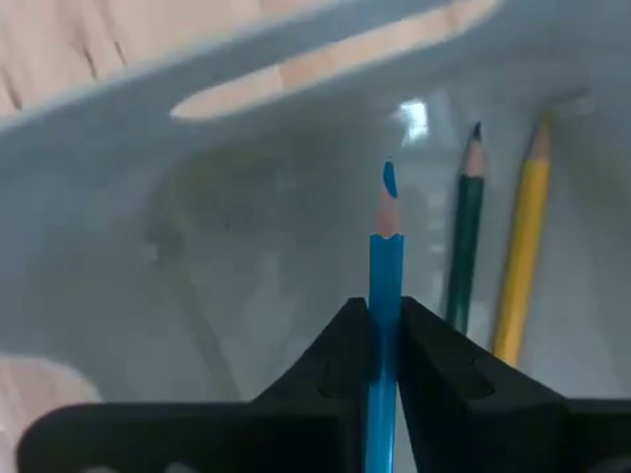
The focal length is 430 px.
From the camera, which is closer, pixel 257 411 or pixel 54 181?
pixel 257 411

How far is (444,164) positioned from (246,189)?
0.213 feet

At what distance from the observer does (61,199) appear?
0.146 metres

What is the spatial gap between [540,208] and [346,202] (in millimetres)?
62

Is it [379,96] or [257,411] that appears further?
[379,96]

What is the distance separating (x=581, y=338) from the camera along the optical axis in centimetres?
14.2

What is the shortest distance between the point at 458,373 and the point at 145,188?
117mm

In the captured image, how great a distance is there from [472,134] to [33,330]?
0.539 feet

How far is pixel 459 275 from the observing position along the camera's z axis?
138 mm

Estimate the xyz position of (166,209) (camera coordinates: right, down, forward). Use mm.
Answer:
(-49, -9, 145)

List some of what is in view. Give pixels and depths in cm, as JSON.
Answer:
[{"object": "white bin", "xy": [74, 225], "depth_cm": 14.7}, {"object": "green pencil", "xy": [466, 225], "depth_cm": 13.5}, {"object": "blue pencil", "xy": [385, 256], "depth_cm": 9.6}, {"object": "yellow pencil", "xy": [522, 250], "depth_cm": 13.4}]

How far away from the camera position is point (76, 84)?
0.459 ft

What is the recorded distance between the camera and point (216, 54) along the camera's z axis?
0.136 m

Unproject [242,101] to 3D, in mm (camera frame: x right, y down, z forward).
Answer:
(-23, -43, 138)

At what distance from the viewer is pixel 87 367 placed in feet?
0.509

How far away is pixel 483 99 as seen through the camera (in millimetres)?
132

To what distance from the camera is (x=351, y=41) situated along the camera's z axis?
0.133m

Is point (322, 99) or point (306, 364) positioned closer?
point (306, 364)
